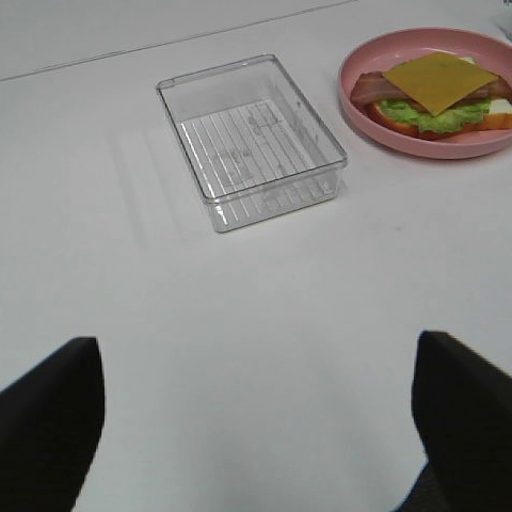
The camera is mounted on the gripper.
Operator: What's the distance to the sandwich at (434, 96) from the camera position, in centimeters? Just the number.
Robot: 53.0
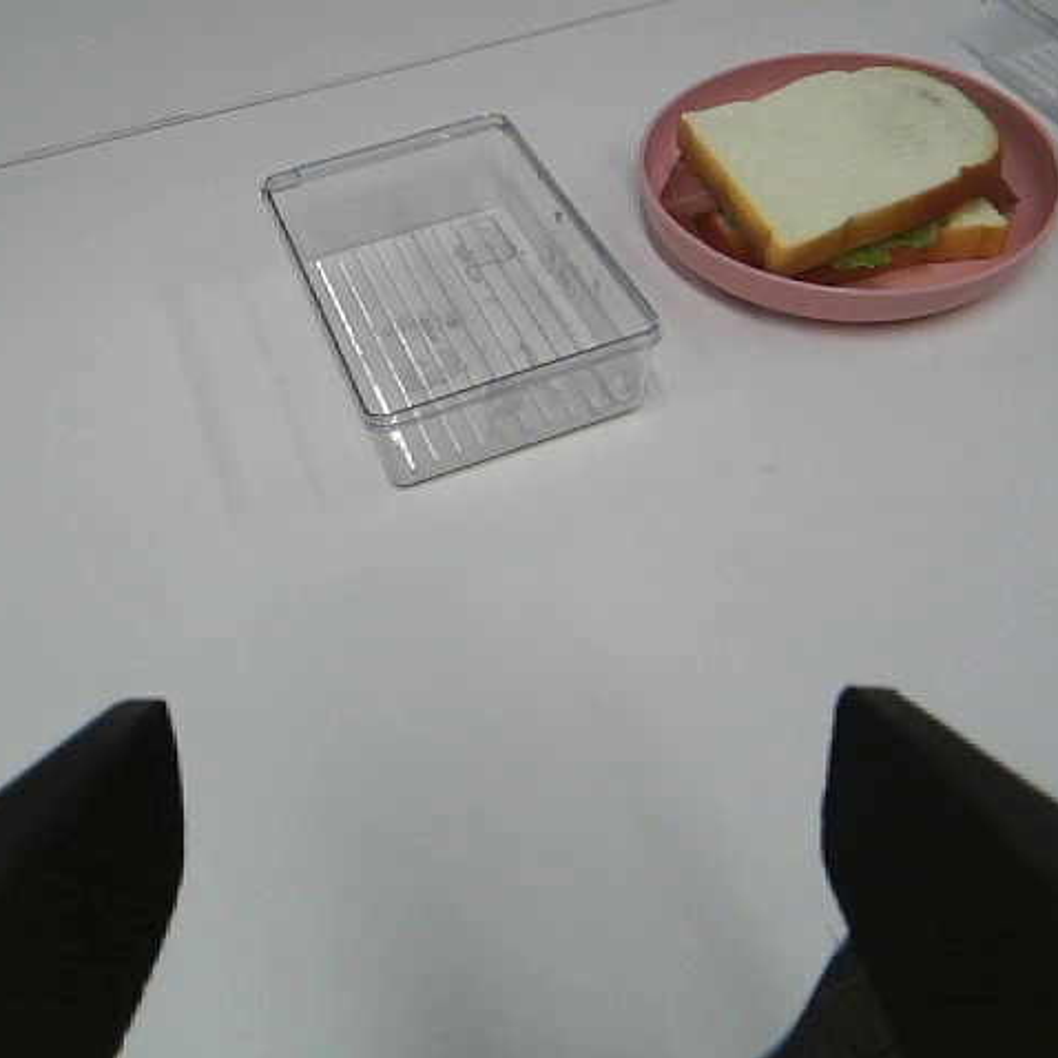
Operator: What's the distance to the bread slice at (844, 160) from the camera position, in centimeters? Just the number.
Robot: 52.9
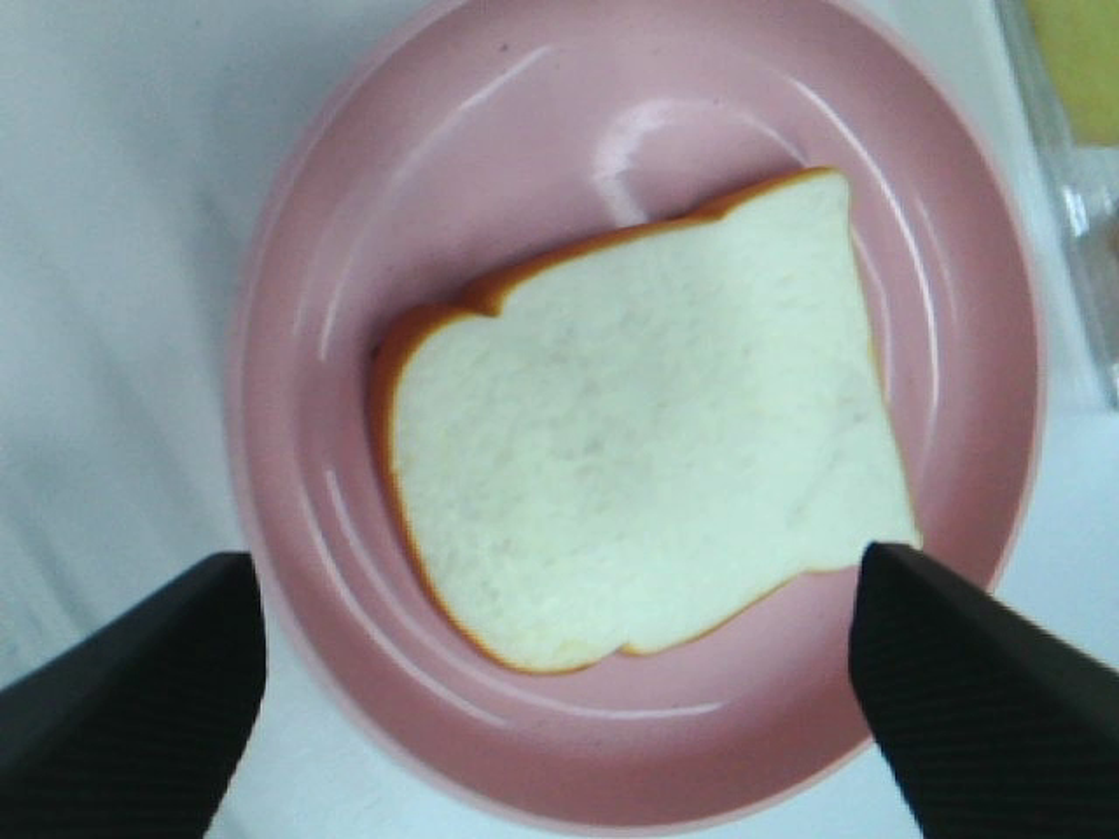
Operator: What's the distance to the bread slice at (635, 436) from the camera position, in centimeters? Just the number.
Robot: 20.1
